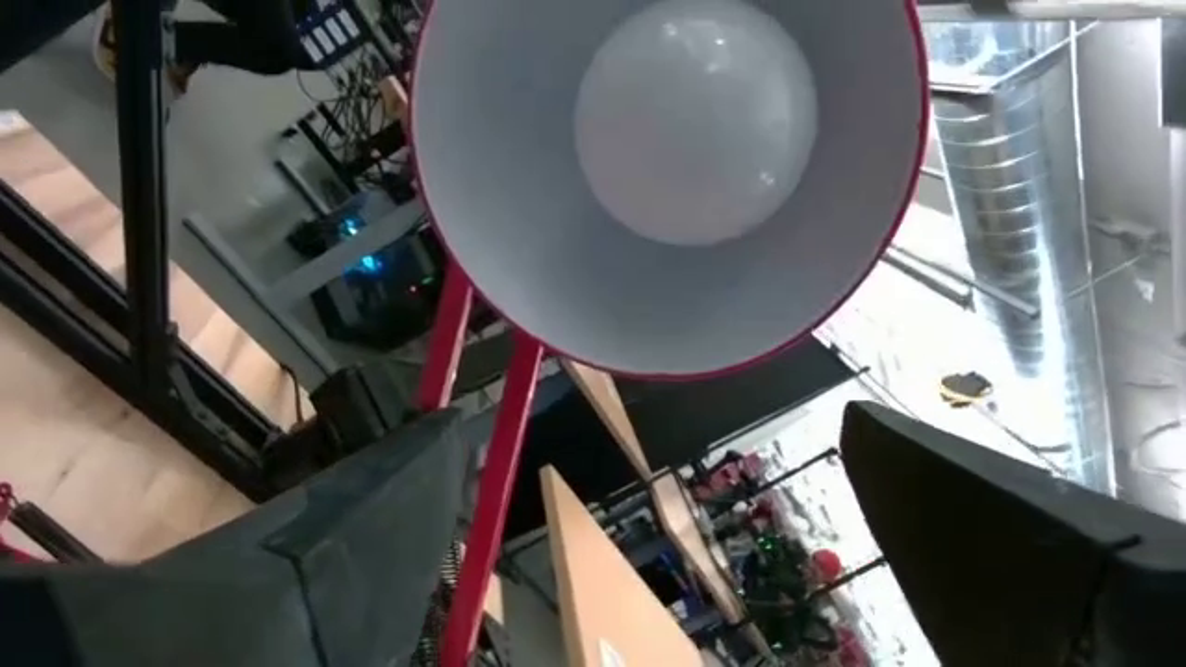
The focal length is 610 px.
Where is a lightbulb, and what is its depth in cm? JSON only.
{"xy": [695, 126], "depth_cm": 14.4}
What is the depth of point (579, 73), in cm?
16.0
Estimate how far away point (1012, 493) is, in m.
0.073
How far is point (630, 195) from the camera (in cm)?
15.2
